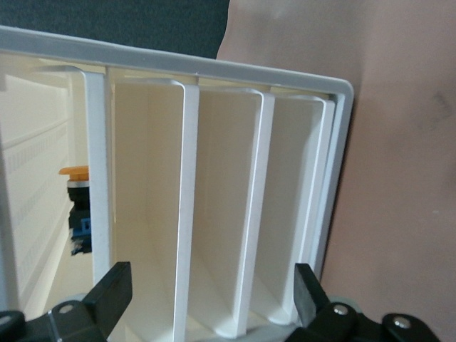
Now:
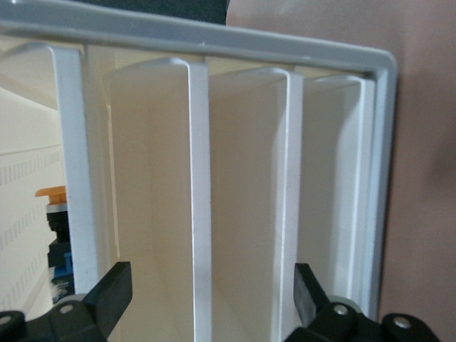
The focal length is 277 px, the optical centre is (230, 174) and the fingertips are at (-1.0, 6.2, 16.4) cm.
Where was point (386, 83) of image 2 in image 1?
[343, 106]
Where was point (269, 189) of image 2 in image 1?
[243, 181]
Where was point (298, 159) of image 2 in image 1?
[266, 161]
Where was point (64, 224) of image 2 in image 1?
[82, 197]
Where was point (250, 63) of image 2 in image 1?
[234, 82]
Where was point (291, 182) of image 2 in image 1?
[259, 178]
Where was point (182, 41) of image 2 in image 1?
[181, 71]
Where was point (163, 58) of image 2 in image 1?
[165, 78]
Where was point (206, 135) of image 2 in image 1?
[195, 140]
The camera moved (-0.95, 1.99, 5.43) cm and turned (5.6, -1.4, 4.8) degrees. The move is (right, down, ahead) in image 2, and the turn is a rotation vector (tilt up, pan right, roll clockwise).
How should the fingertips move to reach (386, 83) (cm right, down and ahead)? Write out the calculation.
Same point in image 1: (343, 106)
Lens distortion: small
With the camera's turn undone = (343, 106) rotated by (-5.6, 1.4, -4.8) degrees = (344, 124)
Shift in x = 344 - 386 = -42 px
Pixels from centre = 344 - 230 = 114 px
Depth = (focal length * move right - pixels from centre * move ahead) / shift = (277 * (-0.95) - 114 * 5.43) / (-42) = (-263.15 - 619.02) / (-42) = -882.17 / (-42) = 21.0 cm
Right of the camera: about 12.0 cm
Down from the camera: about -6.9 cm
From the fingertips = (right, down, depth) - fingertips = (12.0, -6.9, 21.0) - (-1.0, 6.2, 16.4) = (13.0, -13.1, 4.6) cm
Is that point where the fingertips would close? no
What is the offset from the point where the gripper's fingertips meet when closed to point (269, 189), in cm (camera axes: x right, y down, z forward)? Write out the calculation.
Same point in image 1: (243, 181)
Lens distortion: small
With the camera's turn undone = (243, 181) rotated by (-5.6, 1.4, -4.8) degrees = (252, 207)
Shift in y = 207 - 189 = 18 px
Pixels from centre = 207 - 174 = 33 px
Depth = (focal length * move down - pixels from centre * move ahead) / shift = (277 * 1.99 - 33 * 5.43) / 18 = (551.23 - 179.19) / 18 = 372.04 / 18 = 20.7 cm
Right of the camera = (x - centre x) * depth / focal length = (269 - 230) * 20.7 / 277 = 2.9 cm
Down from the camera = (y - centre y) * depth / focal length = (189 - 174) * 20.7 / 277 = 1.1 cm
From the fingertips = (right, down, depth) - fingertips = (2.9, 1.1, 20.7) - (-1.0, 6.2, 16.4) = (3.9, -5.1, 4.3) cm
Is that point where the fingertips would close? no
